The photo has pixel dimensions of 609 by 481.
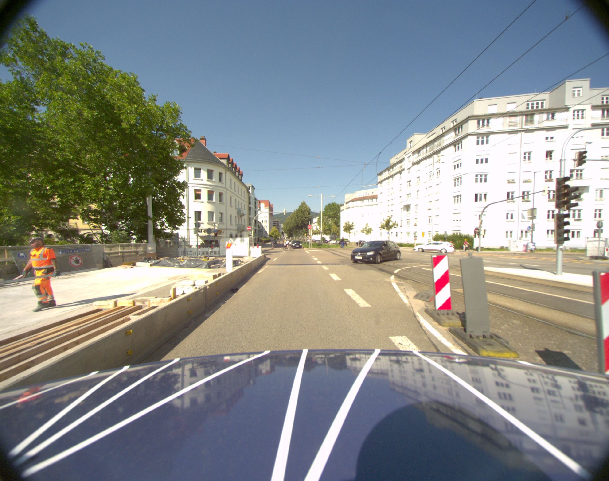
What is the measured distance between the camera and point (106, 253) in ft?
44.3

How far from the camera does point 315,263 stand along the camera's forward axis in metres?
15.0

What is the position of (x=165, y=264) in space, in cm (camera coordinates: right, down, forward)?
(-941, 148, 1441)

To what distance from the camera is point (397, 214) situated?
51.9 meters

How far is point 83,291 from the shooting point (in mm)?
7666

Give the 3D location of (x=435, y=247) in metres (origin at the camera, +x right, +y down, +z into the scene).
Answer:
(16.58, 0.61, 27.38)

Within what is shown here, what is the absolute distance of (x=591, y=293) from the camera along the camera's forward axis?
20.0ft

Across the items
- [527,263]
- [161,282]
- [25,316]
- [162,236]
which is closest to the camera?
[25,316]

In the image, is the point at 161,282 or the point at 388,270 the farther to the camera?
the point at 388,270

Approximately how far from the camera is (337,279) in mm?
8760

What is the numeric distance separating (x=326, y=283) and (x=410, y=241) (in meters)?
44.7

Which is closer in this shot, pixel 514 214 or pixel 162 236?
pixel 162 236

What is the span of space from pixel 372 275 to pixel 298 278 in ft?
11.1

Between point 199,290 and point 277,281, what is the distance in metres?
3.35

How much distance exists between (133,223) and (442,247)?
107 ft

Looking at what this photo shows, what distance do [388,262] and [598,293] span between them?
8.78 metres

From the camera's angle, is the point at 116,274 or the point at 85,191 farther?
the point at 85,191

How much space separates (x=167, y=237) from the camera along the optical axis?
21.4 meters

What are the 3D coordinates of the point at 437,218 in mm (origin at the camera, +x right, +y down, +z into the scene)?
(23946, -4414, 38902)

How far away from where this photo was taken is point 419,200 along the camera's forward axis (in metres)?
43.5

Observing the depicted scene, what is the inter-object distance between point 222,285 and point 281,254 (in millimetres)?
18513

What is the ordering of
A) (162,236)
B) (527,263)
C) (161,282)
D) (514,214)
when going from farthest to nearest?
(514,214)
(162,236)
(527,263)
(161,282)

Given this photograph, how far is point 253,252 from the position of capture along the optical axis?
64.7 feet
